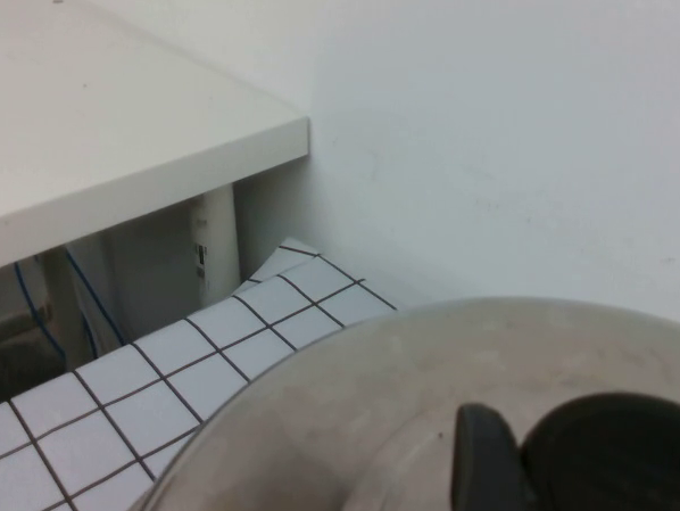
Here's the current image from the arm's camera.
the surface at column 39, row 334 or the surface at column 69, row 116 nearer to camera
the surface at column 69, row 116
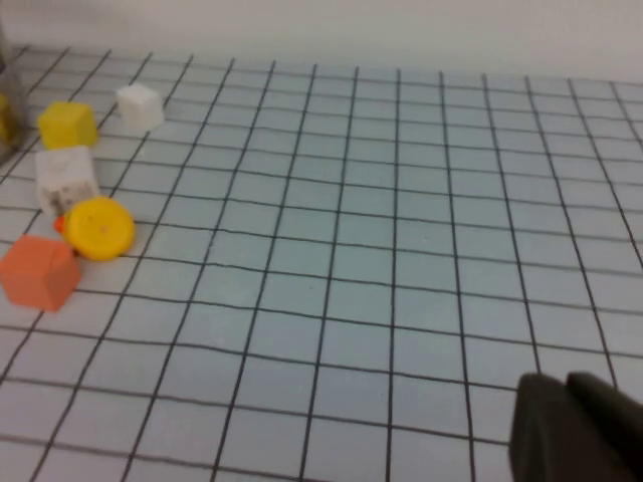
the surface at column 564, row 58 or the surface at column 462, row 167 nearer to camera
the surface at column 462, row 167
